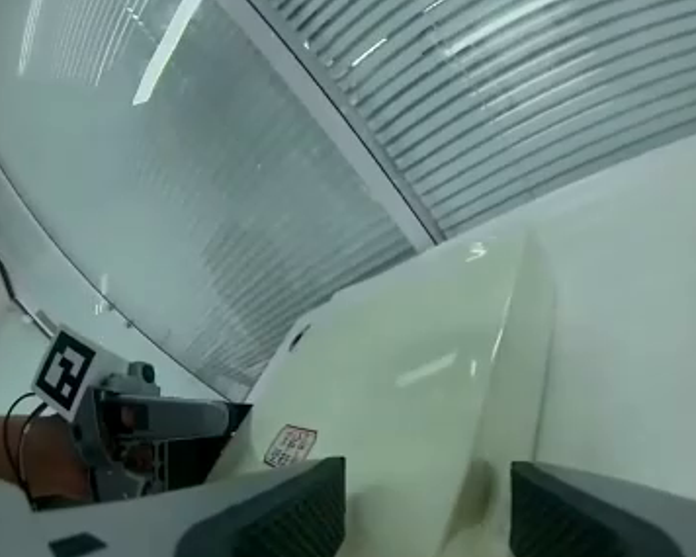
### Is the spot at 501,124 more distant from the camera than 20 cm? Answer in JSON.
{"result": true}

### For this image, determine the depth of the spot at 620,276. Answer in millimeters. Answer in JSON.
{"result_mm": 155}

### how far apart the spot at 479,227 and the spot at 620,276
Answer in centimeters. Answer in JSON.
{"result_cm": 24.3}

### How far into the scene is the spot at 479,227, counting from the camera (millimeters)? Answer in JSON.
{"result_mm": 387}

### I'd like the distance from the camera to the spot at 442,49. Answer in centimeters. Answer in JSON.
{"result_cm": 30.4}

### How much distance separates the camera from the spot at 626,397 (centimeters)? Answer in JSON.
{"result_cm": 9.9}

